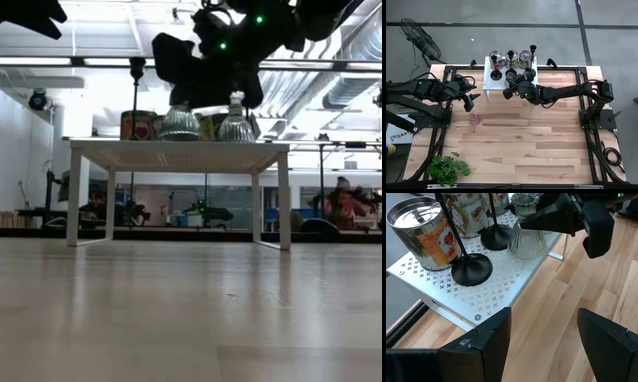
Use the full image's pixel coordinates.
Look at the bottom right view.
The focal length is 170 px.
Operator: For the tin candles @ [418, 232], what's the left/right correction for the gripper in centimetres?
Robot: 16.4 centimeters to the left.
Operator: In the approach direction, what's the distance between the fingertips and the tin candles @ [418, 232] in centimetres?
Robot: Approx. 14.9 centimeters.
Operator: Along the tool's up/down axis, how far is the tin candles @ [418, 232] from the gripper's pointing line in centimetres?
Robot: 5.0 centimeters up.
